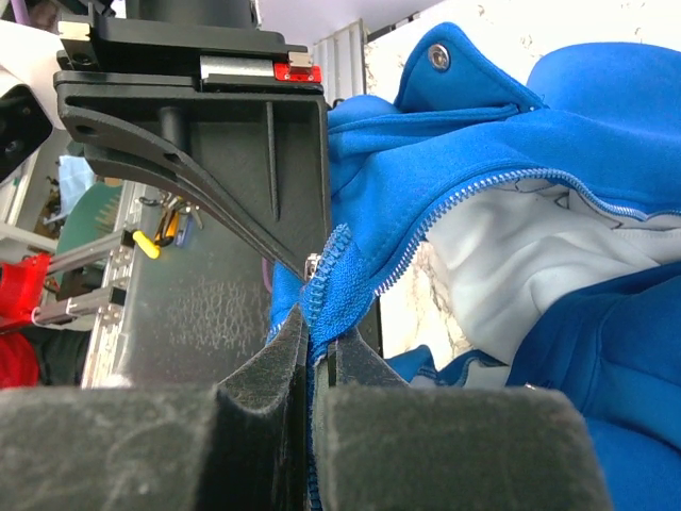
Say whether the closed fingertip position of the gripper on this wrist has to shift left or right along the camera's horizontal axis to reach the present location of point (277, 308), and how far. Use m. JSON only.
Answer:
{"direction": "left", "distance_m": 0.023}

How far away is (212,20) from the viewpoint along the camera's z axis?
0.174 m

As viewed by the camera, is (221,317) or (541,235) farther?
(221,317)

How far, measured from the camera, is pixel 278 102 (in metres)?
0.172

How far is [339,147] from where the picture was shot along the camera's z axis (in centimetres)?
19.6

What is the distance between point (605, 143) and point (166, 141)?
195mm

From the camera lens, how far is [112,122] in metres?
0.152

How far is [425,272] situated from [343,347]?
0.392 metres

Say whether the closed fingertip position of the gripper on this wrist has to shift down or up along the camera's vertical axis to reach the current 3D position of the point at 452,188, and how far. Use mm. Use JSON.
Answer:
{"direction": "up", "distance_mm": 45}

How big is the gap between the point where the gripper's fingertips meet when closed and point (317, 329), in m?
0.041

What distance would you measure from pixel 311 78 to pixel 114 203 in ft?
4.490

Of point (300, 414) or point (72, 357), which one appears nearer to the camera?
point (300, 414)

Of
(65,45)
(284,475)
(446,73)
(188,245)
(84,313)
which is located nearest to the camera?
(284,475)

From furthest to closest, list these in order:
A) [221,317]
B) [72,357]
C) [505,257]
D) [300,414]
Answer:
[72,357] → [221,317] → [505,257] → [300,414]

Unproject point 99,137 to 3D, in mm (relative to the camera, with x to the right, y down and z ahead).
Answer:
(-95, -47, 161)

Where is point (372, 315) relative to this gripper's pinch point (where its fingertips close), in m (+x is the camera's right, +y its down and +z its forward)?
(0.040, 0.048, 0.346)

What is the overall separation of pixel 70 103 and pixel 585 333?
0.351 metres

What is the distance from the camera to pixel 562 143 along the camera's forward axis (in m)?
0.187

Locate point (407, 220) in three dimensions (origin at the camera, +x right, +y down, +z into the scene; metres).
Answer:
(0.024, -0.014, 0.158)

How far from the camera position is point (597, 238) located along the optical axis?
35.2 centimetres

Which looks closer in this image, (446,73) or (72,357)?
(446,73)

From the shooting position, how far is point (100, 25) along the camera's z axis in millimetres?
148

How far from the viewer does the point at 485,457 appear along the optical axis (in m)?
0.030

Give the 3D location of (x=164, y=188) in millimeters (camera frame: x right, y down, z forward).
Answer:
(-85, -33, 196)

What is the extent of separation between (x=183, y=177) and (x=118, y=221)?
820 mm

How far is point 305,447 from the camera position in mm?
105

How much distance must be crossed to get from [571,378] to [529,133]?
8.73 inches
